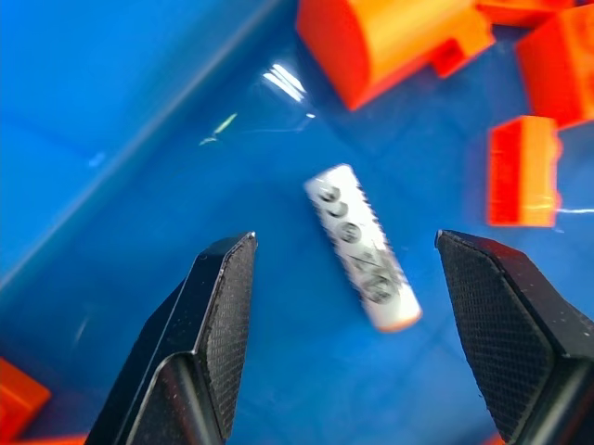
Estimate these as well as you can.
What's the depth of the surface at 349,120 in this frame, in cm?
~12.1 centimetres

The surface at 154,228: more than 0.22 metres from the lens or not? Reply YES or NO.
NO

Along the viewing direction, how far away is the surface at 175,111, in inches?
~4.0 inches

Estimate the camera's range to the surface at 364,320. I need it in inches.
~4.9 inches

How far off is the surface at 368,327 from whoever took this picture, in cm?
~12.4 centimetres

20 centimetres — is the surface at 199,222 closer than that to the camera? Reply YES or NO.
YES

